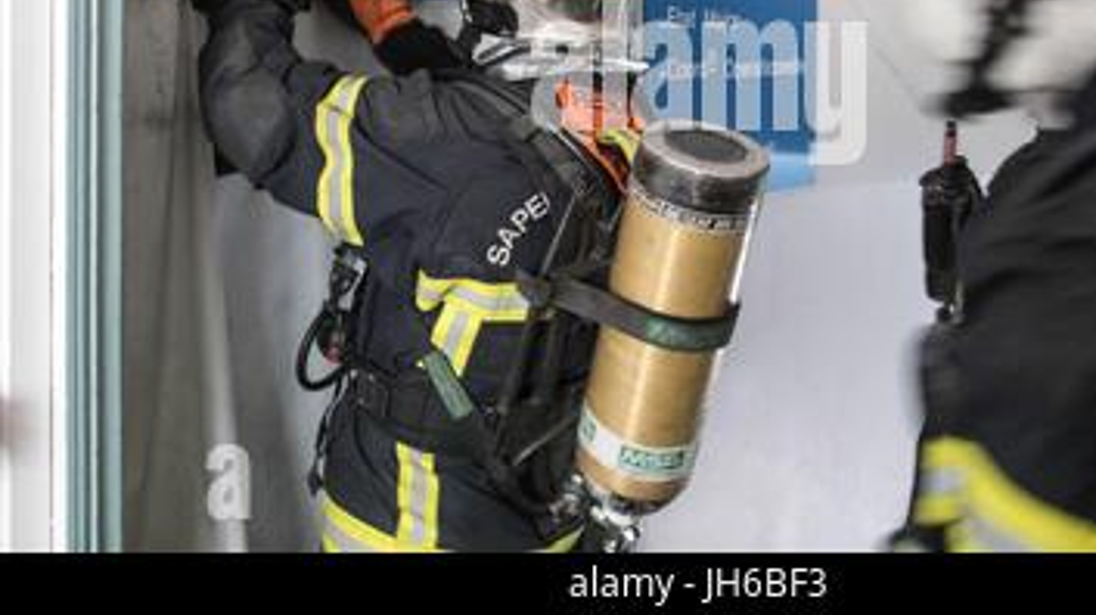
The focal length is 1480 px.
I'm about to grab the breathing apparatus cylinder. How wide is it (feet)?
0.5

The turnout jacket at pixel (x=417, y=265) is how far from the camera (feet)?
6.1

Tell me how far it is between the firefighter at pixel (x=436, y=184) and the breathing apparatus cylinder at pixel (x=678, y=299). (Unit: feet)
1.1

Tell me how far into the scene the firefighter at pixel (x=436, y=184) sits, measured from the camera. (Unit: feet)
6.0

